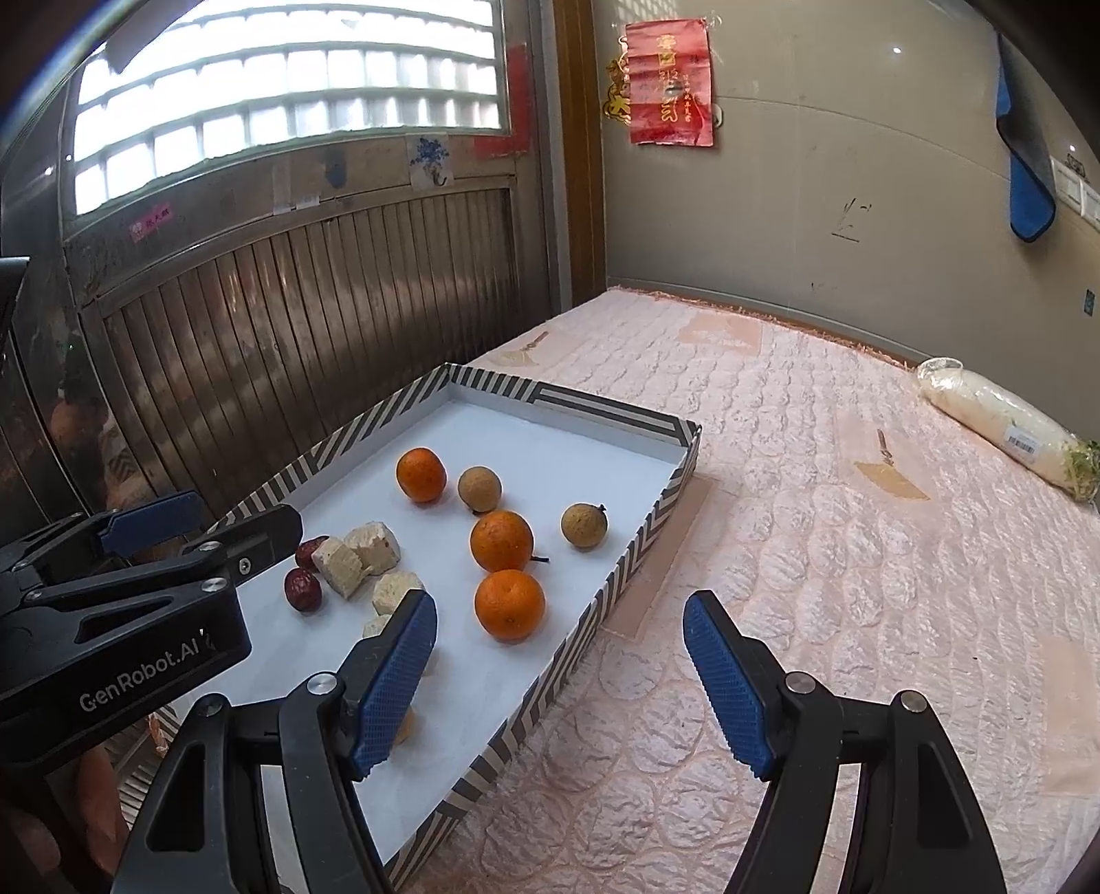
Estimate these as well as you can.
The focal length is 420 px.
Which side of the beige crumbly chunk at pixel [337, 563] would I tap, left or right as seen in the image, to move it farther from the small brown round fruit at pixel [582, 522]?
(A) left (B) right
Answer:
B
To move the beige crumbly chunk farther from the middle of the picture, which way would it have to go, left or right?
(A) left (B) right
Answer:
A
